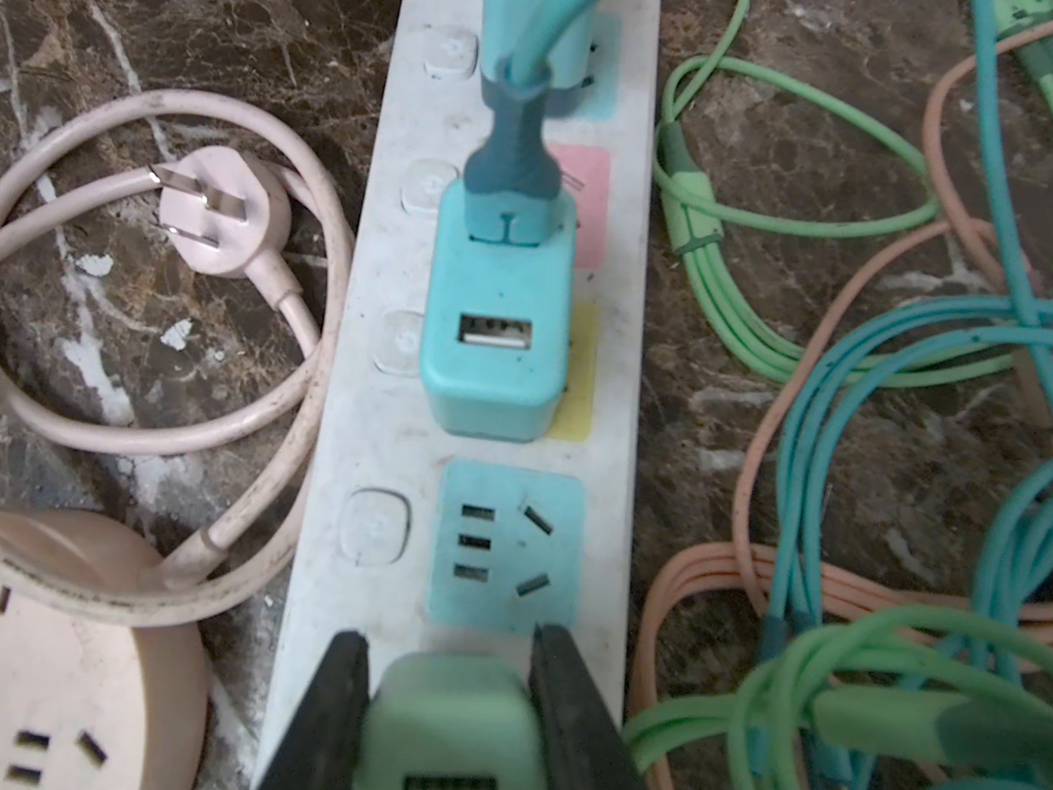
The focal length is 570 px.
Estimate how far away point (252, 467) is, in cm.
17.0
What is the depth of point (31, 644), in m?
0.134
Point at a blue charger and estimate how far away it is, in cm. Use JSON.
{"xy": [498, 350], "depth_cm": 9.7}
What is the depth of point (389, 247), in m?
0.154
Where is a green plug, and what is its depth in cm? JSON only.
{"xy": [448, 758], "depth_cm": 7.2}
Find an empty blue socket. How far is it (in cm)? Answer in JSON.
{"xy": [507, 544], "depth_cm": 13.2}
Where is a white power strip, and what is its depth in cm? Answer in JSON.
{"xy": [342, 447], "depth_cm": 14.1}
